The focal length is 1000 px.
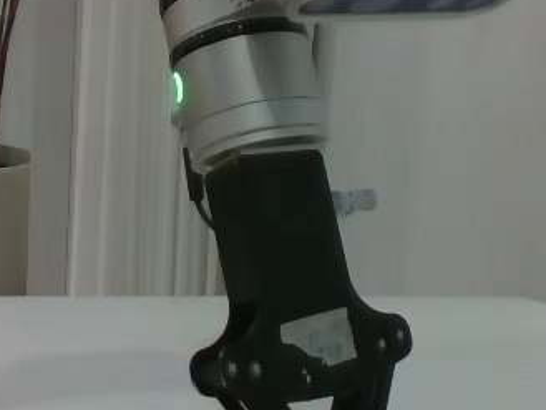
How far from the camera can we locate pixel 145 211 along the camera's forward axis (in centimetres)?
172.5

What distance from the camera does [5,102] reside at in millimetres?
2572

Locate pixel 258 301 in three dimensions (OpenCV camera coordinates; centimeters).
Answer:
(-0.5, 3.4, 35.2)

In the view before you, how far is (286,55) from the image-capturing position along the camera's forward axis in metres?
0.368

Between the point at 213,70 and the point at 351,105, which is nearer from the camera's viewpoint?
the point at 213,70

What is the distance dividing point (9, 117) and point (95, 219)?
38.74 inches

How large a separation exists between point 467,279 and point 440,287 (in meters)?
0.072

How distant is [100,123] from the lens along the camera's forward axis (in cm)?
168.5

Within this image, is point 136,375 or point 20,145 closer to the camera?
point 136,375

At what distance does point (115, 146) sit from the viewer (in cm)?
169.3

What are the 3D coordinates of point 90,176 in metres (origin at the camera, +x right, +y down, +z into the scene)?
(-0.312, -0.049, 1.699)

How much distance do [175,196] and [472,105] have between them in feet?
2.228

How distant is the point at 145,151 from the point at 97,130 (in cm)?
9.0

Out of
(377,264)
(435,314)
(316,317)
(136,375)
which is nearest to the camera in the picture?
(316,317)

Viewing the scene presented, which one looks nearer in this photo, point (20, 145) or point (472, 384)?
point (472, 384)

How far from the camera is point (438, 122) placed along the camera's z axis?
4.202ft

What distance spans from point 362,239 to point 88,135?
0.506 m

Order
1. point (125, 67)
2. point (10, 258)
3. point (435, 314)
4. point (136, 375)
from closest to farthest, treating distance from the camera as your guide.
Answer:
point (136, 375)
point (435, 314)
point (125, 67)
point (10, 258)

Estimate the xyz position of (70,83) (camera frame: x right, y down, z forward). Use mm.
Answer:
(-351, -211, 1729)

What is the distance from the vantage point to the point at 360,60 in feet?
5.151

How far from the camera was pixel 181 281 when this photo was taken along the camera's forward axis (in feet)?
5.808

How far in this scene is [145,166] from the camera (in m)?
1.711

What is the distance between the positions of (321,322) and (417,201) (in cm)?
98.5
